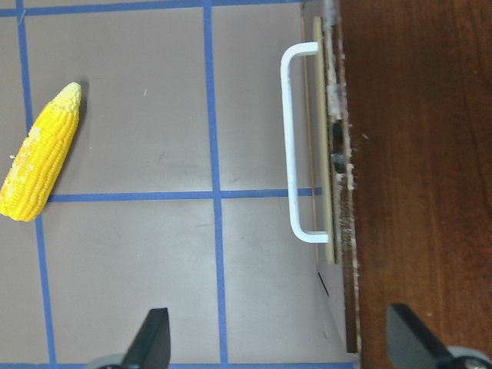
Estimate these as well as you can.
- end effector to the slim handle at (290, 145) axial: 6.0in
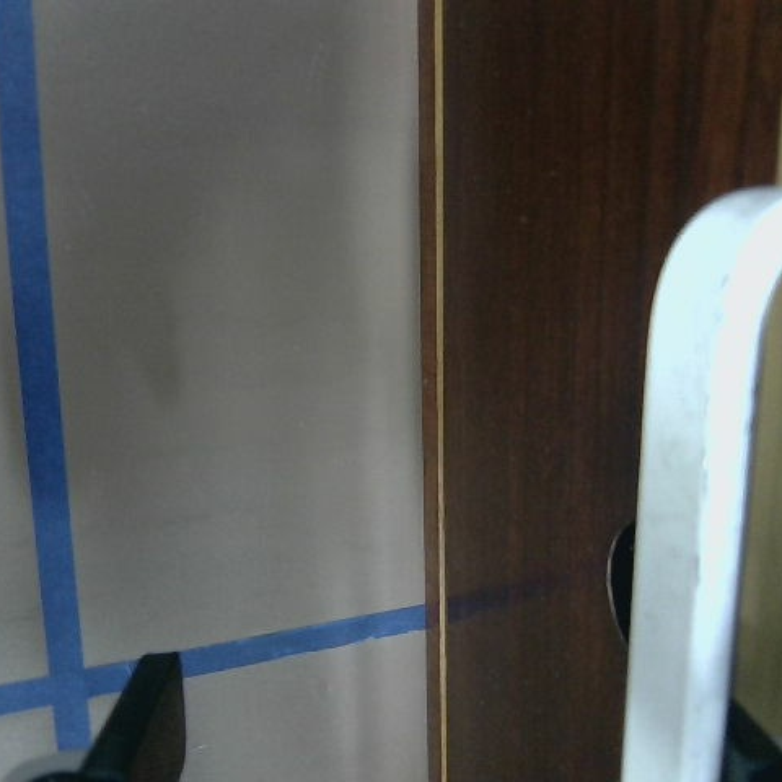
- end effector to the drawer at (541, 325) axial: 1.6in
